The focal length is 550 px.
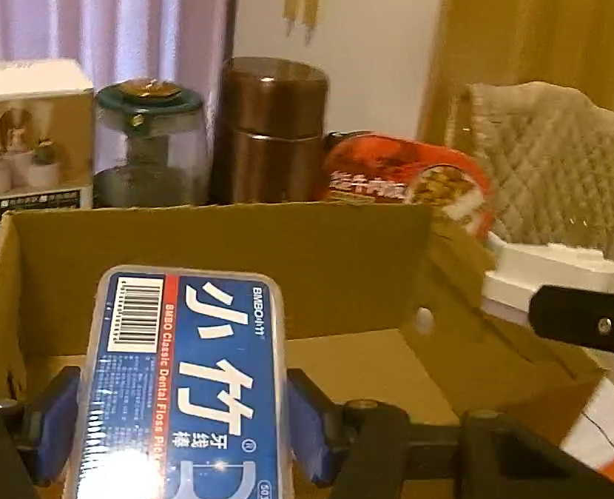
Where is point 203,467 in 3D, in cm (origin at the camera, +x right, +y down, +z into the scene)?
(-2.2, 5.0, 11.8)

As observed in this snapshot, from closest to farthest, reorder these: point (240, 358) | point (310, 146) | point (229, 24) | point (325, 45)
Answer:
point (240, 358) → point (310, 146) → point (325, 45) → point (229, 24)

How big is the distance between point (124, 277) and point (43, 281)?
23.7 cm

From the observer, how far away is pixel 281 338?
14.8 centimetres

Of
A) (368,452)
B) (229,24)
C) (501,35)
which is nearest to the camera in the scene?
(368,452)

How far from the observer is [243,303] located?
0.504ft

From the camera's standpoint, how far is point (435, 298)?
17.77 inches

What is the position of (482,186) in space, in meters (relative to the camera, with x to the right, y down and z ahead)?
(0.200, -0.069, 0.598)

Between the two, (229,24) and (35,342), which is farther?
(229,24)

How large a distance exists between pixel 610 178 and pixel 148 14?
107.1cm

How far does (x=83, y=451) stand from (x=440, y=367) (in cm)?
37.2

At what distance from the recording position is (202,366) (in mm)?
136

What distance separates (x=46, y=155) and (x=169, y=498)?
37.6 cm

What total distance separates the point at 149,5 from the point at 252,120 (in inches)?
35.40

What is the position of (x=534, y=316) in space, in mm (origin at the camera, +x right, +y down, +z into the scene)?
(83, 23, 187)

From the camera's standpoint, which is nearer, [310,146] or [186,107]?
[186,107]

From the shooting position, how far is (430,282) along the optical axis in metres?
0.454

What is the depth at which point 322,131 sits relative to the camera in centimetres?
54.1

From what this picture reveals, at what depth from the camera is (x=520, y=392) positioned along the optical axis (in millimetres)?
353

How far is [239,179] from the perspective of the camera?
1.744 ft

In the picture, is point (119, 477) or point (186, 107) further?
point (186, 107)

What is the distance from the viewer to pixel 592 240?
2.857ft

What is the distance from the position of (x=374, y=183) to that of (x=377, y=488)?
53.4cm
